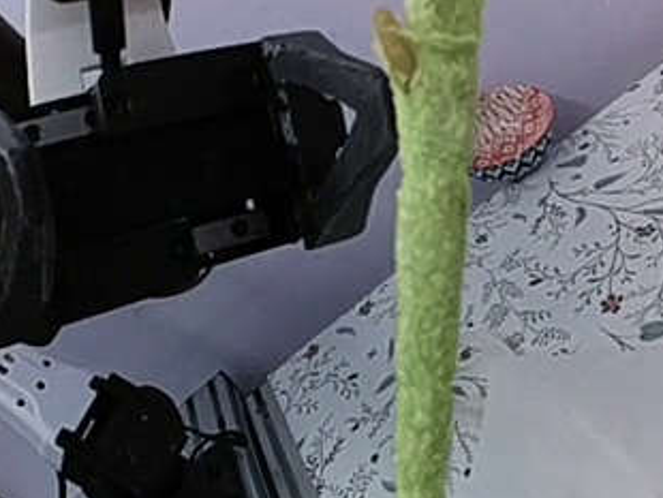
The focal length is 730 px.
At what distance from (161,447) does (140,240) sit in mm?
313

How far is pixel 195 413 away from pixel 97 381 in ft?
0.821

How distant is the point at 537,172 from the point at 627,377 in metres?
0.296

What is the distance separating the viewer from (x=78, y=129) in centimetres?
20.8

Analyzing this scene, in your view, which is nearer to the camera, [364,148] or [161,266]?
[364,148]

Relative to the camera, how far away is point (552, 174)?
2.136 feet

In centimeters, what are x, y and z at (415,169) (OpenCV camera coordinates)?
(0.9, -0.9, 7.9)

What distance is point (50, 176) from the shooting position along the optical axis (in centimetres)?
20.5

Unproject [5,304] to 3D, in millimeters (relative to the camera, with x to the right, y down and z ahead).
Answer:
(-77, 11, 159)

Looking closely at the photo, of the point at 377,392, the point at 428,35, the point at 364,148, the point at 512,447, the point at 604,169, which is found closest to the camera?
the point at 428,35

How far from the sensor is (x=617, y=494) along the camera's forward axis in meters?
0.353

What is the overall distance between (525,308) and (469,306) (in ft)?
0.186

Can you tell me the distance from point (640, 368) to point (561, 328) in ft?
0.269

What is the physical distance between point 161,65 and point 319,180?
0.059 metres

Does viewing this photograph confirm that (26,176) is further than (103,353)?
No

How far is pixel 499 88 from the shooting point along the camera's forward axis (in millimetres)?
722

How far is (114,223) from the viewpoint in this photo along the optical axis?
0.213m

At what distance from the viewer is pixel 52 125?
20.6 cm

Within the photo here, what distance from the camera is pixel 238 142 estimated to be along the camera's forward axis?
22.7 cm

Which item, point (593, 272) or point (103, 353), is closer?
point (593, 272)

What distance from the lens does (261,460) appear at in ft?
1.909

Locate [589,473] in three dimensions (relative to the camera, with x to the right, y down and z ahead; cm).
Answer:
(14.4, 12.5, 37.6)

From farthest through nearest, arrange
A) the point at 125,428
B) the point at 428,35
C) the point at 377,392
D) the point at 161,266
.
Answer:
1. the point at 377,392
2. the point at 125,428
3. the point at 161,266
4. the point at 428,35
